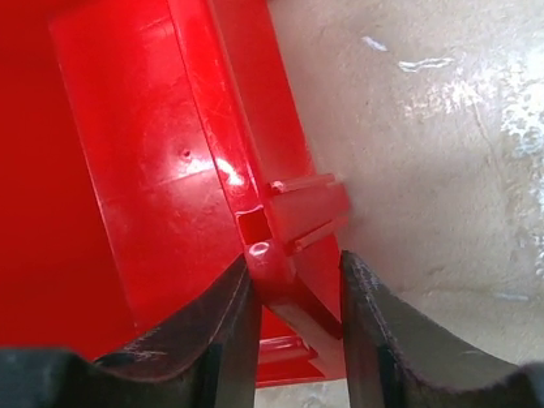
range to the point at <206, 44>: 12.0cm
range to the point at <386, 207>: 18.4cm
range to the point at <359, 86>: 18.4cm
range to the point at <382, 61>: 18.0cm
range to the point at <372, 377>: 8.2cm
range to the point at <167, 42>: 20.8cm
